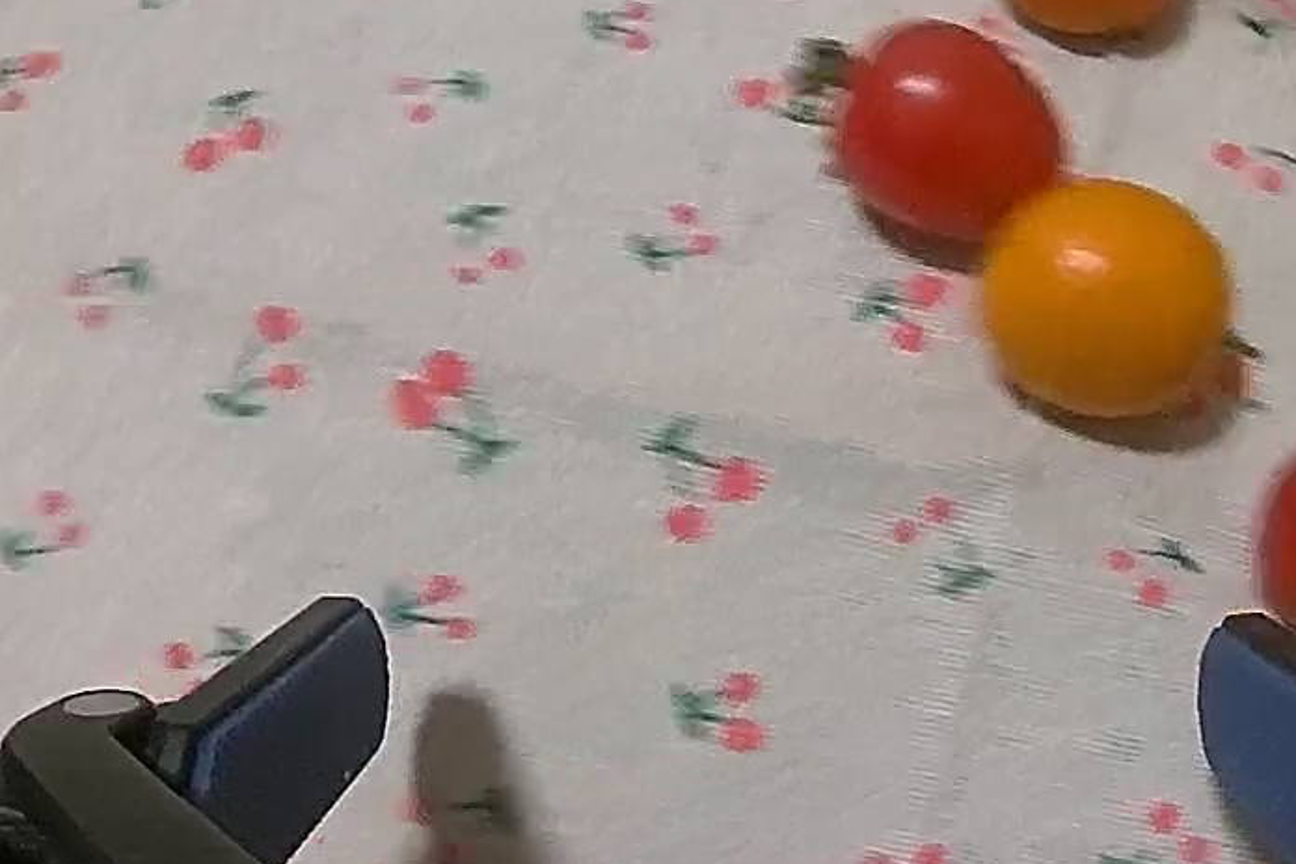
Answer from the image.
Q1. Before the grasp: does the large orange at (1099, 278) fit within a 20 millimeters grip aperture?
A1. No

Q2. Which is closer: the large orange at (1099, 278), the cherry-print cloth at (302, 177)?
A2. large orange

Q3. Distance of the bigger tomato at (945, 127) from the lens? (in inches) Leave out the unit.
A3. 7.7

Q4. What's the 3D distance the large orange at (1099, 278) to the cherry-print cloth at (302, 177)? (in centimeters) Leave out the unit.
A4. 12.5

